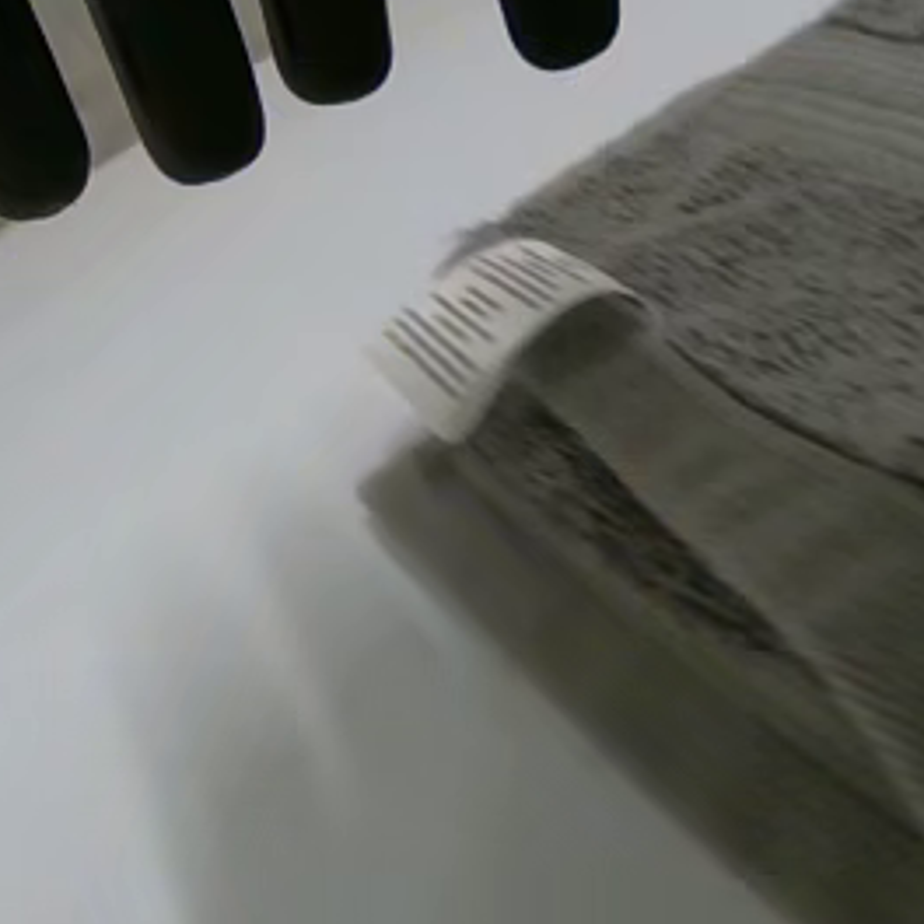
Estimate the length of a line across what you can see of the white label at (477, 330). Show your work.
Physical span ≈ 3.7 cm
Edge pixels: (403, 396), (565, 252)
Apparent span = √((565 - 403)² + (396 - 252)²) = 217 px
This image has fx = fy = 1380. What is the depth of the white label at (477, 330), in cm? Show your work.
Depth = focal length · physical span / apparent span = 1380 · 3.7 / 217 = 23.5 cm
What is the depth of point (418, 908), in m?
0.167
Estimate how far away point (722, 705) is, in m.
0.170
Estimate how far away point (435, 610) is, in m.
0.214
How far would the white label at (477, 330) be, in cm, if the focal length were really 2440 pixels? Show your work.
Depth = focal length · physical span / apparent span = 2440 · 3.7 / 217 = 41.6 cm
